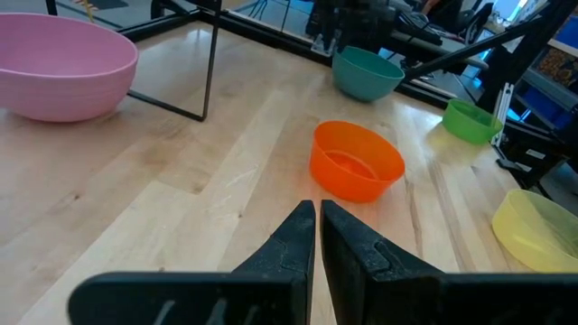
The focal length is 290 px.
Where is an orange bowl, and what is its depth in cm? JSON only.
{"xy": [356, 162], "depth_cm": 39.9}
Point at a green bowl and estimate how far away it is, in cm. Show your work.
Location: (470, 123)
Endpoints: (446, 110), (494, 136)
Span in pixels = √((494 − 446)² + (136 − 110)²) = 55 px
Physical span ≈ 10.7 cm
Depth = focal length × physical span / span in pixels = 290 × 10.7 / 55 = 56.4 cm
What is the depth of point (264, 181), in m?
0.316
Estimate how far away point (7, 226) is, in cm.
20.2
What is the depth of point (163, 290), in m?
0.034
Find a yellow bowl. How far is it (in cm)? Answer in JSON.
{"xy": [551, 228], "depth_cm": 38.5}
